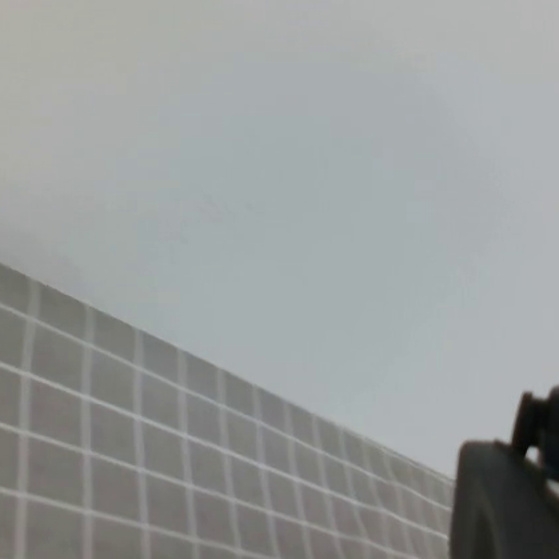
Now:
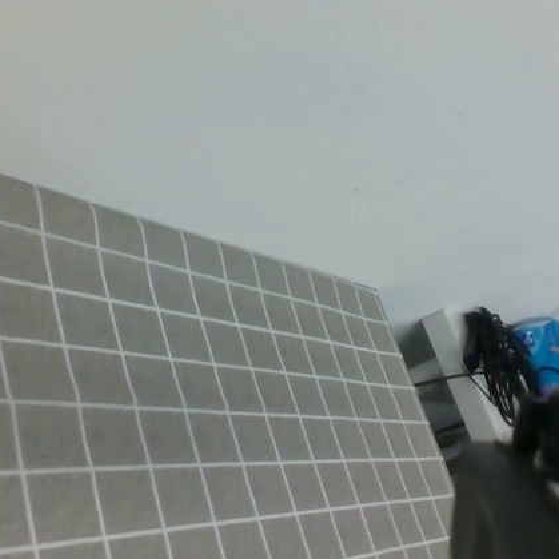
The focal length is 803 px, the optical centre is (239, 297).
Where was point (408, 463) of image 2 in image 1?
out of view
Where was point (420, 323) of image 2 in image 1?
hidden
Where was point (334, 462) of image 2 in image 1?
out of view
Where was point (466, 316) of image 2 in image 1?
hidden
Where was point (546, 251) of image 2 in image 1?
out of view
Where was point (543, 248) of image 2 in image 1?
out of view
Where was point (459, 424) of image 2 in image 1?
out of view
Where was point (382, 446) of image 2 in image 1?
out of view
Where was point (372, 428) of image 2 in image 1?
out of view
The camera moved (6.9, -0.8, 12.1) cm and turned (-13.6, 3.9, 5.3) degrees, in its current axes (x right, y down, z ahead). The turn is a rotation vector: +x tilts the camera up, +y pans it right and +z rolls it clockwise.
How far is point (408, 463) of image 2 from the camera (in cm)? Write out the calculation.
In image 1: out of view, so can't triangulate
Depth ≈ 84.0 cm
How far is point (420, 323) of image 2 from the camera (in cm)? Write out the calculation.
In image 1: hidden, so can't triangulate
Depth ≈ 106.1 cm
